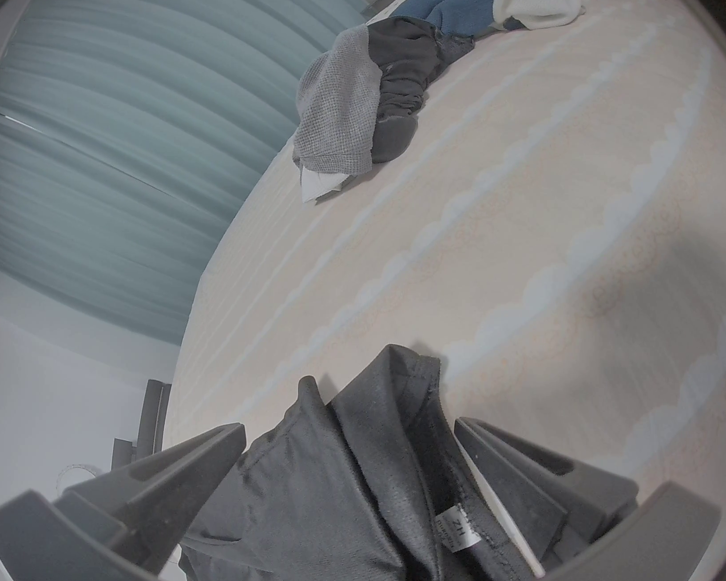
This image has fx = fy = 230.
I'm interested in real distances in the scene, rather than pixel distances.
- From the point at (306, 214), how far is the point at (183, 129)?
- 141.8 centimetres
- From the point at (426, 117), how far is the point at (153, 332)?
- 287.5 centimetres
- From the point at (348, 131), how far is the point at (160, 149)?
- 159.2 centimetres
- Tell me if the point at (348, 131) is beyond 9 centimetres from the camera. Return a boolean.
- true
- Quick one: depth of the point at (153, 332)?
- 184.8 centimetres
- how much further is the point at (183, 129) than the point at (306, 214) from the cam
- 63.5 centimetres
- How far back from the lens is the point at (525, 173)?
- 11.8 centimetres
- Along the optical axis, what's the offset from the point at (426, 117) to the point at (160, 149)?
- 74.8 centimetres
